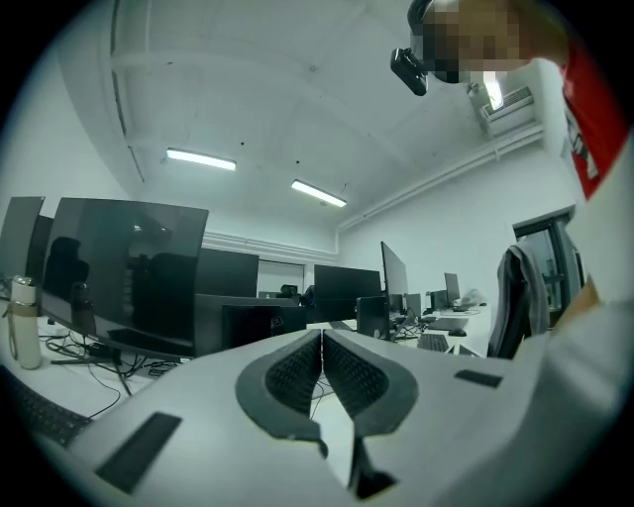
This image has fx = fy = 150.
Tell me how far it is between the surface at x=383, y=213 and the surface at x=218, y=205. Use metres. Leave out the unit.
3.859
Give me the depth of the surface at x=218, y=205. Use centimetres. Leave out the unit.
308.9
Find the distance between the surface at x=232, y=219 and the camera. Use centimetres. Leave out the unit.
322.5
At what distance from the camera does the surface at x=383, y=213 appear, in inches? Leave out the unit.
124.1
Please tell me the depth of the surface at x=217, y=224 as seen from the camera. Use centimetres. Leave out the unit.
304.7
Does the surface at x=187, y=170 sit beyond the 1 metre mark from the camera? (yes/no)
Yes.
